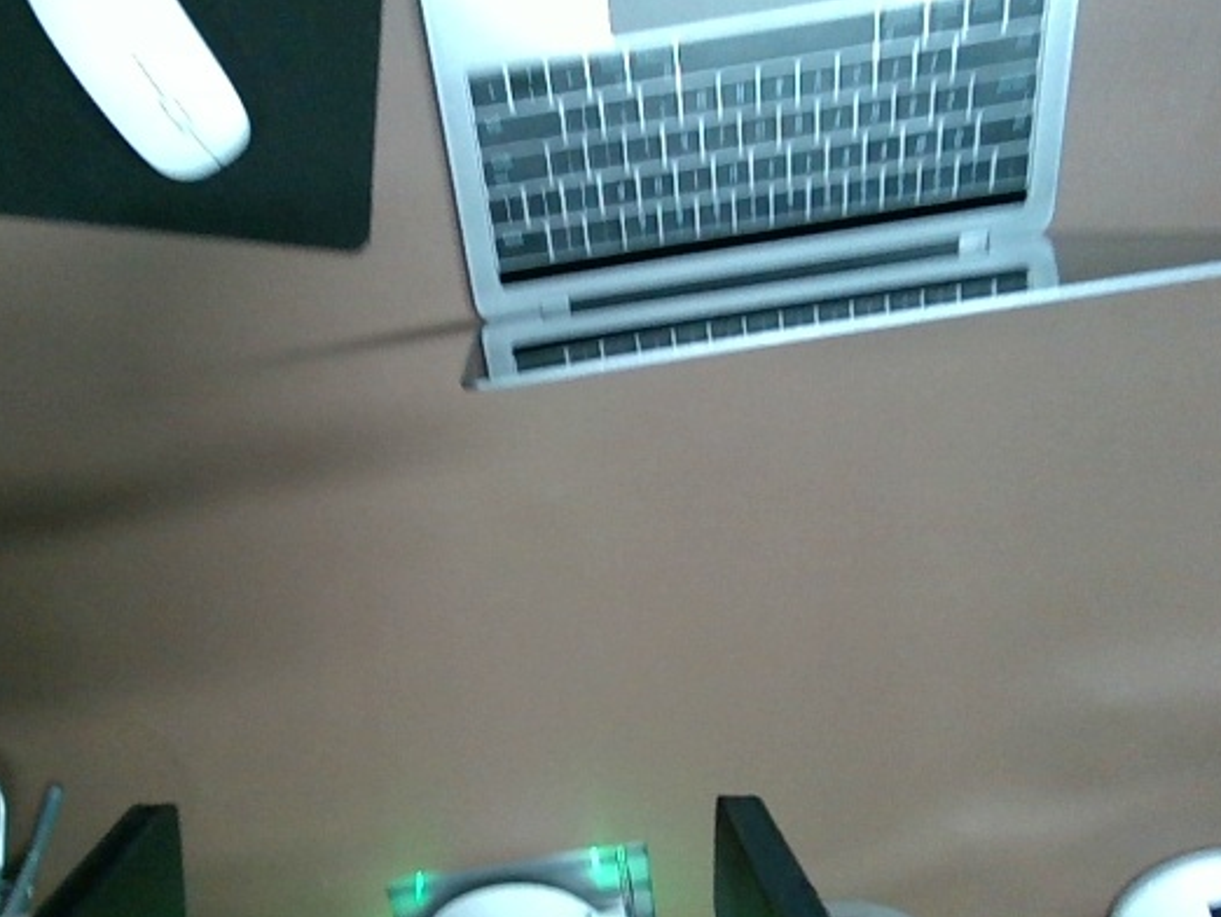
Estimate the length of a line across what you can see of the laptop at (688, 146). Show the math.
Physical size ≈ 30.5 cm
Endpoints: (447, 146), (1060, 146)
Size in the image = 1060 - 447 = 613 px
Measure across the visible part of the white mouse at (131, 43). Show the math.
Physical size ≈ 5.6 cm
Endpoints: (78, 78), (184, 9)
Size in the image = √((184 - 78)² + (78 - 9)²) = 126 px
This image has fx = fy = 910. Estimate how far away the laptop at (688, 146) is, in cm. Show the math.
Depth = focal length · physical size / size in the image = 910 · 30.5 / 613 = 45.3 cm
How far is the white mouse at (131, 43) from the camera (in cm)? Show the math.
Depth = focal length · physical size / size in the image = 910 · 5.6 / 126 = 40.4 cm
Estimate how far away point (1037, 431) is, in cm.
52.4
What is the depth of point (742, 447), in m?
0.521
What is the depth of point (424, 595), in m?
0.555
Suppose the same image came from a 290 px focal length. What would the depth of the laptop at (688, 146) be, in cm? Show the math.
Depth = focal length · physical size / size in the image = 290 · 30.5 / 613 = 14.4 cm
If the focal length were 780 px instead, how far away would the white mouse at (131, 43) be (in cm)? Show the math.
Depth = focal length · physical size / size in the image = 780 · 5.6 / 126 = 34.7 cm
